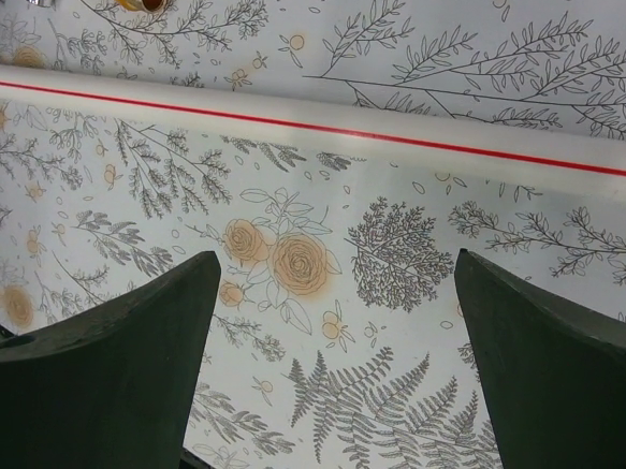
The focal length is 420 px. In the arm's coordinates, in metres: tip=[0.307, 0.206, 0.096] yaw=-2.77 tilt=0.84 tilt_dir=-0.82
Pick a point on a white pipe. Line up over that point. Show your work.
White pipe: pixel (437, 144)
Spot straight below the gripper: (395, 227)
Offset right in the picture ≈ 0.023 m
Offset up in the picture ≈ 0.043 m
Picture right, in the arm's axes = (cos(yaw), sin(yaw)) = (cos(-2.77), sin(-2.77)) = (-0.932, -0.363)
Picture up, in the arm's axes = (-sin(yaw), cos(yaw)) = (0.363, -0.932)
Move = offset right × picture right + offset up × picture up = 0.023 × (-0.932, -0.363) + 0.043 × (0.363, -0.932) = (-0.006, -0.048) m
Goal = tip + move = (0.307, 0.206) + (-0.006, -0.048) = (0.301, 0.158) m
Length of the move = √((-0.006)² + (-0.048)²) = 0.048 m
Lined up before the move (within 0.02 m)? 0.048 ≥ 0.02, so no
